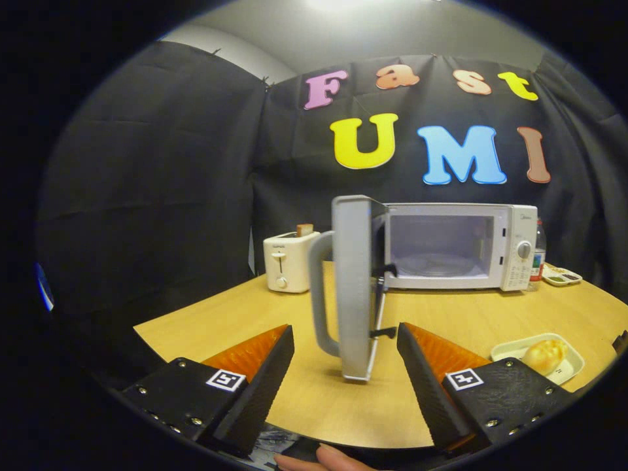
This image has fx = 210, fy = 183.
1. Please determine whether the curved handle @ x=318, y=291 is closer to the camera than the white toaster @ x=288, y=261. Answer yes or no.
Yes.
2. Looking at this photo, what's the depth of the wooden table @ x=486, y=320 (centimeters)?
27.4cm.
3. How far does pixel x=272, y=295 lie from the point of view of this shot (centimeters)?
54.2cm.
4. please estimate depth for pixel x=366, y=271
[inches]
6.7in.
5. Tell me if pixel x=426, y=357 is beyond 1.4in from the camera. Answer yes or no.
Yes.
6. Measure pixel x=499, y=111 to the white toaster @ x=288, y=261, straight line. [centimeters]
109.6cm.
